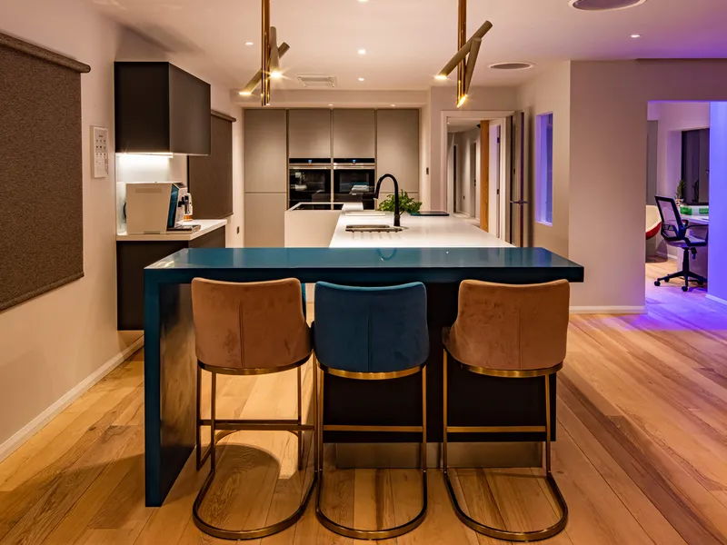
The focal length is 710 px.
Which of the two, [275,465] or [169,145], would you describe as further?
[169,145]

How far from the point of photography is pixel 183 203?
5609 millimetres

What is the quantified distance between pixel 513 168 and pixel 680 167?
352cm

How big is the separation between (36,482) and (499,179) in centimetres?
673

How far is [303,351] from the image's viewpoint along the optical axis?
2.77 meters

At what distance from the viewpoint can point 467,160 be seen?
16.7m

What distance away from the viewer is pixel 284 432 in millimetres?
3547

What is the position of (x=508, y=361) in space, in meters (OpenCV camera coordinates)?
(0.54, 0.33, 2.65)

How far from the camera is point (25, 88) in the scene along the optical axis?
3463 millimetres

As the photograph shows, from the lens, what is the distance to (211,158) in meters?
7.48

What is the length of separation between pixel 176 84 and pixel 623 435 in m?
3.70

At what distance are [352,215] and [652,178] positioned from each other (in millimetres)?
6034

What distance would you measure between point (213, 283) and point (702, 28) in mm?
4275

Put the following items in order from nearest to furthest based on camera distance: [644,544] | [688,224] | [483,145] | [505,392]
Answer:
[644,544], [505,392], [688,224], [483,145]

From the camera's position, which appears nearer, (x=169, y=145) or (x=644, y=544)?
(x=644, y=544)

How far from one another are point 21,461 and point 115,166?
7.62 feet

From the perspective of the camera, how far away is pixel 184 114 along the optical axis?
5293 millimetres

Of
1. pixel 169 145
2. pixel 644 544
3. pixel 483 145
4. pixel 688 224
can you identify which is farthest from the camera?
pixel 483 145

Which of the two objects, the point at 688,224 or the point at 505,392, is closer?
the point at 505,392

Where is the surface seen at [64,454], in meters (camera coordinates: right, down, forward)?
(-1.39, 0.85, 3.31)

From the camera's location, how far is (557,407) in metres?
3.94

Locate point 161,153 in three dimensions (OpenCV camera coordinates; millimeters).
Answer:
(-1444, -847, 5086)

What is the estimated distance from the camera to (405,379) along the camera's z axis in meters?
3.04
